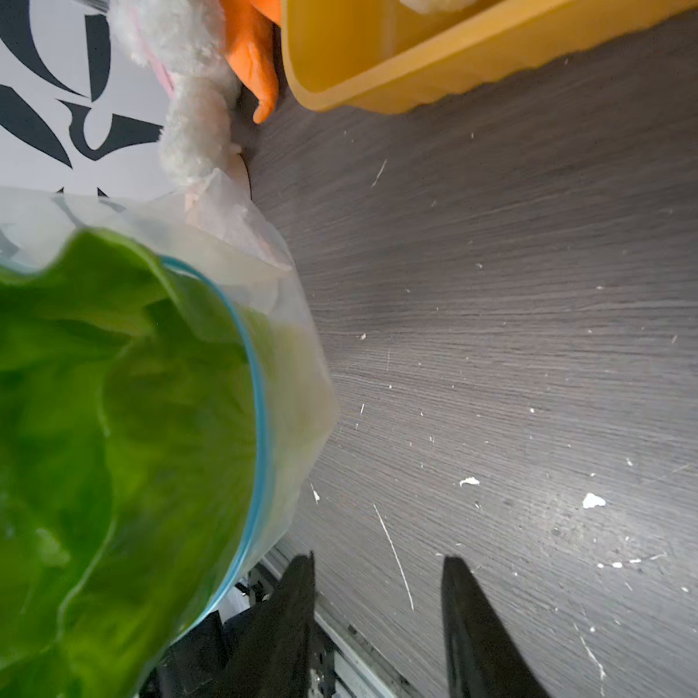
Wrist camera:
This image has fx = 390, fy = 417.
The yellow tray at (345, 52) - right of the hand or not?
no

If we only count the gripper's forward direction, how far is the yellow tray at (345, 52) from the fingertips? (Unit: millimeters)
The gripper's remaining advance to be level with the yellow tray at (345, 52) is 239 mm.

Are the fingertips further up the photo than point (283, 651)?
Yes.

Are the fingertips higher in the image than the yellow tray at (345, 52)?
No.

